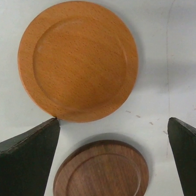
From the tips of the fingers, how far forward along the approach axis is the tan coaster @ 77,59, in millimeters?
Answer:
Approx. 30 mm.
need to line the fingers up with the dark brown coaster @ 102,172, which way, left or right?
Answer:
Left.
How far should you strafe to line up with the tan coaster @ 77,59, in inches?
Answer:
Left 1.0 in.
